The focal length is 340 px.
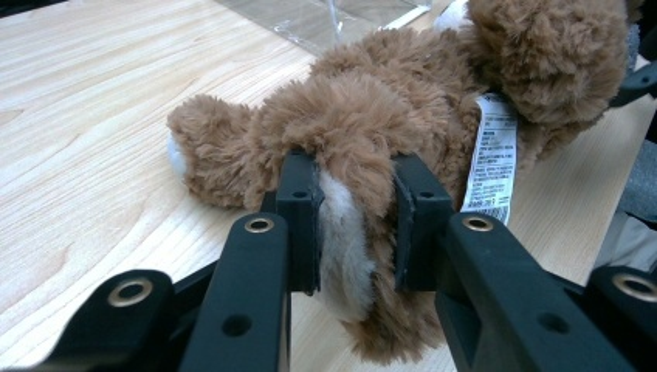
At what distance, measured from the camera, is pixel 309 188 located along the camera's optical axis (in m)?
0.089

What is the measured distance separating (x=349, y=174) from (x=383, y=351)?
5.4 cm

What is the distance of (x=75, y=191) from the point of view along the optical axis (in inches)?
9.41

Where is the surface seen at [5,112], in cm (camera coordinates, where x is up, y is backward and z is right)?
(6.3, -28.4, -27.5)

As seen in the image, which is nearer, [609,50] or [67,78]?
[609,50]

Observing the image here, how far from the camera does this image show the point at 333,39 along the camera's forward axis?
0.388 meters

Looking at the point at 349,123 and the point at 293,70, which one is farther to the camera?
the point at 293,70

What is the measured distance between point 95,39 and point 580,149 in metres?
0.497

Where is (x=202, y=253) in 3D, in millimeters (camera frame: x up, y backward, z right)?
(-43, -215, -81)

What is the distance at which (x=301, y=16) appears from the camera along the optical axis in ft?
1.374

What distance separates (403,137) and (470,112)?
0.161 ft

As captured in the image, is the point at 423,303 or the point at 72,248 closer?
the point at 423,303

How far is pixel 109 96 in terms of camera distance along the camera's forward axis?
0.305 m

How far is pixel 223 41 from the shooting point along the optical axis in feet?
1.226

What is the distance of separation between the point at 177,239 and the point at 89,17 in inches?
13.32

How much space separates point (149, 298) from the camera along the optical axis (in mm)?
59

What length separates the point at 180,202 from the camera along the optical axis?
0.783 feet

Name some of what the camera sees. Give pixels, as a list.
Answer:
- teddy bear [372, 101]
